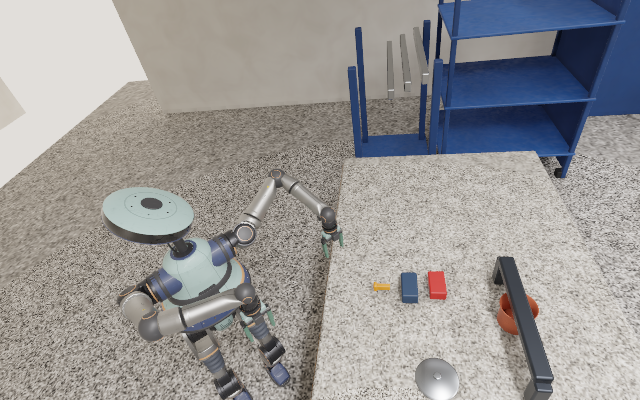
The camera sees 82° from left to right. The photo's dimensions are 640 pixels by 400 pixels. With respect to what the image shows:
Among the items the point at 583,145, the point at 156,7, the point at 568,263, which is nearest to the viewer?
the point at 568,263

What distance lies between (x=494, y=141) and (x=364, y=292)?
7.886 ft

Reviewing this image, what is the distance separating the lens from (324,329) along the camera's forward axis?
1569 millimetres

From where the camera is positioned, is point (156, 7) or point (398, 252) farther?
point (156, 7)

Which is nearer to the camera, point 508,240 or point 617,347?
point 617,347

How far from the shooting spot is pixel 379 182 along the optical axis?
2258mm

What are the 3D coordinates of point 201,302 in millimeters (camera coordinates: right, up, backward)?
(-363, -314, -1128)

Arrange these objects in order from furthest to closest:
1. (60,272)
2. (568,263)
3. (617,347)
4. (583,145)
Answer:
(583,145)
(60,272)
(568,263)
(617,347)

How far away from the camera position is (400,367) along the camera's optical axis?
140.6 centimetres

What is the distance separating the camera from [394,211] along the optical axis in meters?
2.049

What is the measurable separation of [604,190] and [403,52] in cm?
205.7

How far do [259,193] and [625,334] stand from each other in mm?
1518

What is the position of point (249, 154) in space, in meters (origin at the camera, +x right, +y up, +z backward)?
(-0.827, 0.533, -4.316)

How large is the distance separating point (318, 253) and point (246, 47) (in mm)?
3042

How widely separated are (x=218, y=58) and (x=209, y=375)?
3.912m

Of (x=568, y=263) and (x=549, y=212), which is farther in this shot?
(x=549, y=212)

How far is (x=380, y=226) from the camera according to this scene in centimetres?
197.8

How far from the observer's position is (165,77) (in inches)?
200.88

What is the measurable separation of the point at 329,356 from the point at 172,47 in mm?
4666

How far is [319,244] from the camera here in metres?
3.092

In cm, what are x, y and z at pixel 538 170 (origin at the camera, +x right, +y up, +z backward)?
(127.1, 17.2, -214.1)

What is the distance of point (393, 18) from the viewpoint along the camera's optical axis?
4.236 m

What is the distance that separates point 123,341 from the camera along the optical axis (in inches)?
104.16
